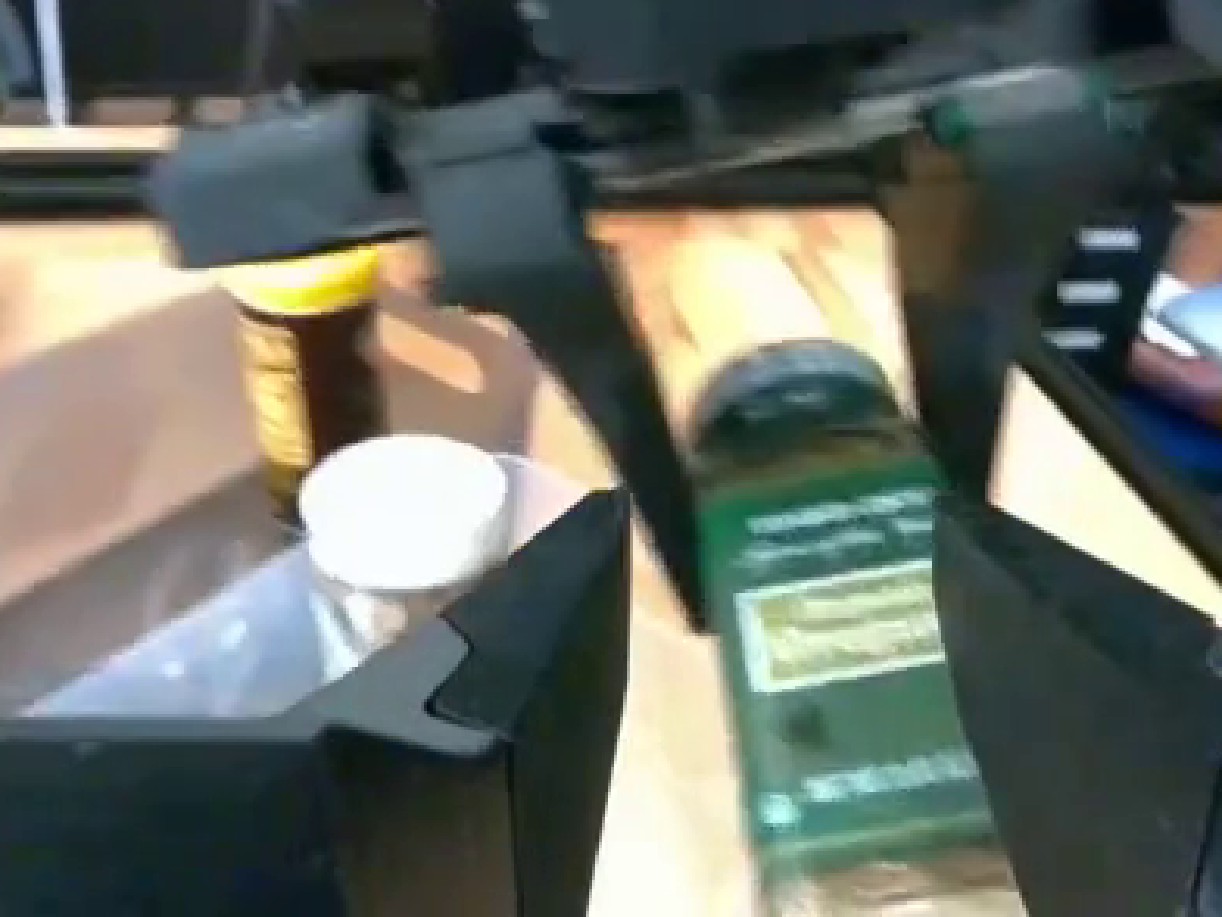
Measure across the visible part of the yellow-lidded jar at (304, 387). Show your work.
Physical size ≈ 4.3 cm
Opposite edges: (250, 400), (375, 371)
Size in pixels = √((375 - 250)² + (400 - 371)²) = 128 px
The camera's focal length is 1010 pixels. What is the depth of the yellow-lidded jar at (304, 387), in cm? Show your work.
Distance from the camera = focal length · physical size / size in pixels = 1010 · 4.3 / 128 = 33.9 cm
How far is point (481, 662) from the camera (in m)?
0.07
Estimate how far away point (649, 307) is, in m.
0.56
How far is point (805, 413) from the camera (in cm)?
17.6
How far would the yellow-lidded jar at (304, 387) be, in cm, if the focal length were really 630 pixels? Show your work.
Distance from the camera = focal length · physical size / size in pixels = 630 · 4.3 / 128 = 21.2 cm
